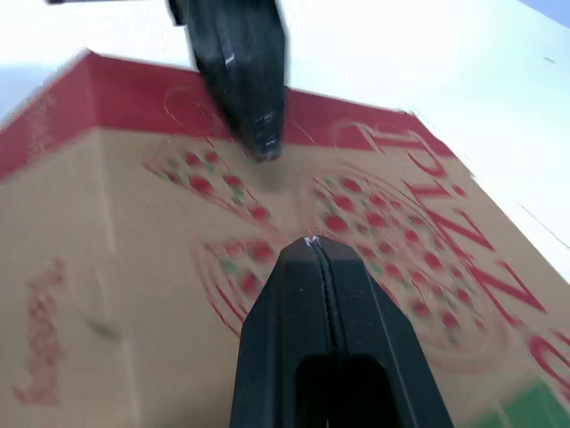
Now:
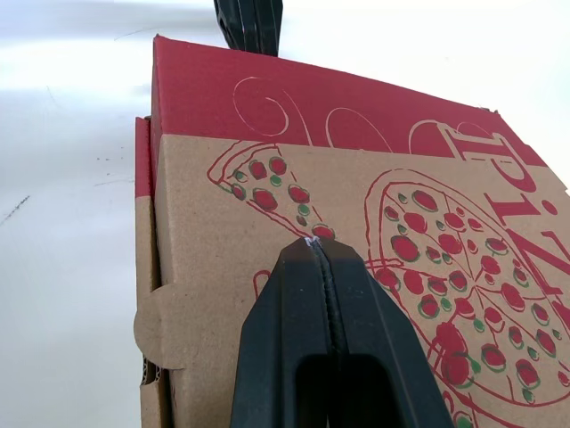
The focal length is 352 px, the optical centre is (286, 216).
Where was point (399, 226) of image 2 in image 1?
[329, 206]
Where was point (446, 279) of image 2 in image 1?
[375, 248]
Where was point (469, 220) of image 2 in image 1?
[391, 201]
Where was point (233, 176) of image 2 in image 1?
[169, 165]
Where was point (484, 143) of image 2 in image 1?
[401, 139]
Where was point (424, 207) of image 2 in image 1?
[350, 191]
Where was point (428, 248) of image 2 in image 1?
[357, 224]
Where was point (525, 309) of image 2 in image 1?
[444, 271]
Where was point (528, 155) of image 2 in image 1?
[439, 148]
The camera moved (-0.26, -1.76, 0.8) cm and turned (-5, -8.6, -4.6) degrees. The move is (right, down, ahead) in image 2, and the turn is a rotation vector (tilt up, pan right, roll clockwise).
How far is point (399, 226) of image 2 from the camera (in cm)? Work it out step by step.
In image 1: (329, 206)
Lens distortion: small
Without the rotation = (329, 206) rotated by (5, 8.6, 4.6) degrees = (386, 180)
Disparity in y = 180 - 226 = -46 px
Pixels from centre = 180 - 216 = -36 px
Depth = (focal length · move down - pixels from centre · move ahead) / disparity = (352 · (-1.76) - (-36) · 0.8) / (-46) = (-619.52 - (-28.8)) / (-46) = -590.72 / (-46) = 12.8 cm
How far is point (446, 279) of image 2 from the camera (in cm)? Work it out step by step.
In image 1: (375, 248)
Lens distortion: small
Without the rotation = (375, 248) rotated by (5, 8.6, 4.6) degrees = (431, 228)
Disparity in y = 228 - 279 = -51 px
Pixels from centre = 228 - 216 = 12 px
Depth = (focal length · move down - pixels from centre · move ahead) / disparity = (352 · (-1.76) - 12 · 0.8) / (-51) = (-619.52 - 9.6) / (-51) = -629.12 / (-51) = 12.3 cm
